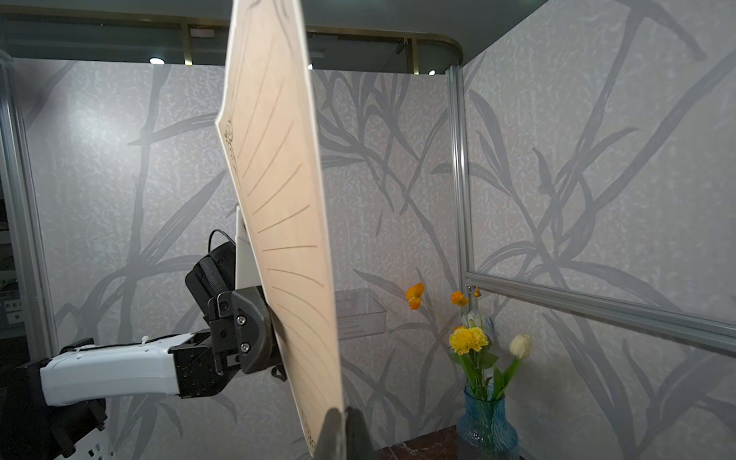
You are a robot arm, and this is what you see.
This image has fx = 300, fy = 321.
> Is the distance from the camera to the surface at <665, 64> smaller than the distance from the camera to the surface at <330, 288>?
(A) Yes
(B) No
B
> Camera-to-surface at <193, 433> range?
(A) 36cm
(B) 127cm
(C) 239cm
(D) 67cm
D
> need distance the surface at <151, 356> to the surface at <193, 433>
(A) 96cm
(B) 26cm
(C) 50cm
C
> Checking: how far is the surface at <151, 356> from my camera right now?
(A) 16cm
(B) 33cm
B
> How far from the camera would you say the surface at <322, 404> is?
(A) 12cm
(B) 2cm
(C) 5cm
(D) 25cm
A
